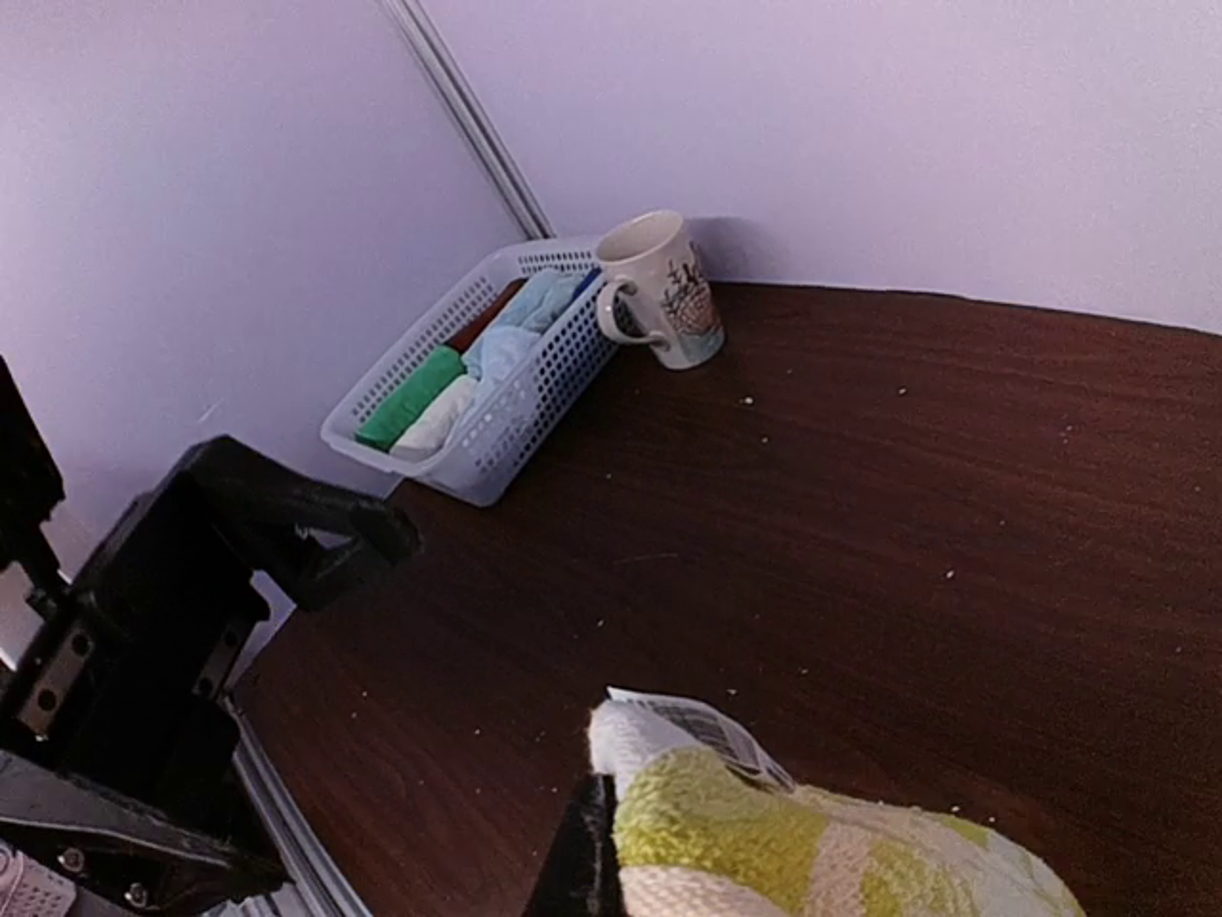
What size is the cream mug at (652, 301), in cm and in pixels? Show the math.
Actual span ≈ 15.3 cm
Edge pixels: (627, 225), (675, 370)
Span in pixels = √((675 - 627)² + (370 - 225)²) = 153 px
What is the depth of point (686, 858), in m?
0.07
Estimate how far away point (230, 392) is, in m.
0.62
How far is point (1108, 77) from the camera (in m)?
0.31
